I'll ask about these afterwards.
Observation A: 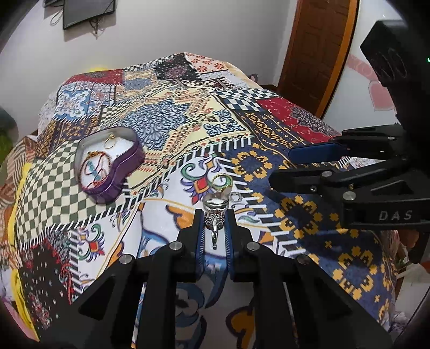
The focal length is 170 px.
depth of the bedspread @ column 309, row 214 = 12.2 cm.
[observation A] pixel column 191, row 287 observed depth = 9.0 cm.
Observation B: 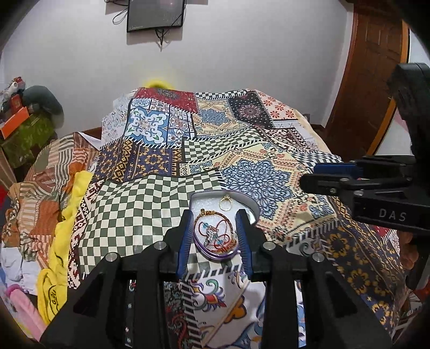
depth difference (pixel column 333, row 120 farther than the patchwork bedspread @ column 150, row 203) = 142.5 cm.
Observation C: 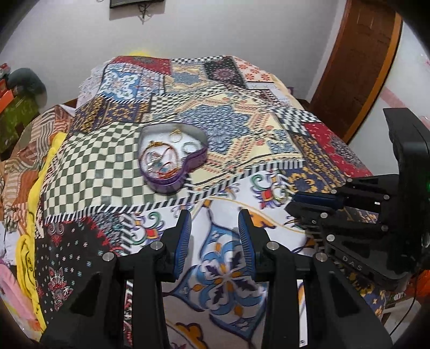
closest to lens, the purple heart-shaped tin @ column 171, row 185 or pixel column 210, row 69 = The purple heart-shaped tin @ column 171, row 185.
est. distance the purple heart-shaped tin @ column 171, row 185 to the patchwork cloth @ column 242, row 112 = 19.6 cm.
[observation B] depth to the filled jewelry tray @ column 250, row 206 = 23.7 cm.
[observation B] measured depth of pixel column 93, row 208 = 23.7 cm.
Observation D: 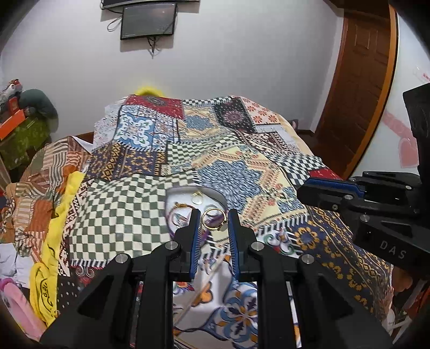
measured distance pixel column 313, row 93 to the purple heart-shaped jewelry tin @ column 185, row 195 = 213.7 cm.
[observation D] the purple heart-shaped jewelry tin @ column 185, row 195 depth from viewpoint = 26.9 cm.
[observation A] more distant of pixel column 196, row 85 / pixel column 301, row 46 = Pixel column 301, row 46.
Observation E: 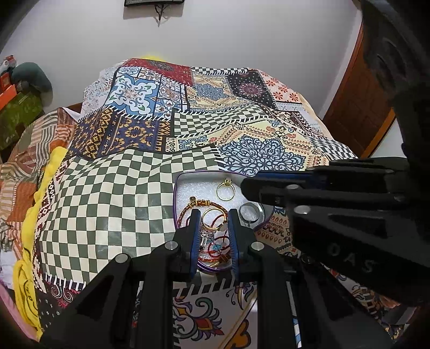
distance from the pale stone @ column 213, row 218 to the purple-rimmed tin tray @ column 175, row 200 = 4.0 cm.
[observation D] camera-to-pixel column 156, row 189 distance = 29.5 cm.
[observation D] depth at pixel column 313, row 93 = 163.7 cm.
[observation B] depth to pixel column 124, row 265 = 6.2 cm.
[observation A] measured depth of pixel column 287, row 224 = 12.0 cm.
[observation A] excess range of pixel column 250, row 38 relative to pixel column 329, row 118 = 30.8 cm.
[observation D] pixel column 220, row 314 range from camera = 14.6 cm.
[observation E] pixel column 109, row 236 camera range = 13.1 cm.
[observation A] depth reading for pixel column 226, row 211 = 11.8 cm.
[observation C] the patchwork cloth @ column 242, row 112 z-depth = 30.0 cm.
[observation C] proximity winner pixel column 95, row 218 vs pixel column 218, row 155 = Pixel column 95, row 218.
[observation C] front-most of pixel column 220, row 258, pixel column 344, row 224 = Pixel column 344, row 224.
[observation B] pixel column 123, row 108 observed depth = 43.0 cm.
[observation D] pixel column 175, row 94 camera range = 126.0 cm.
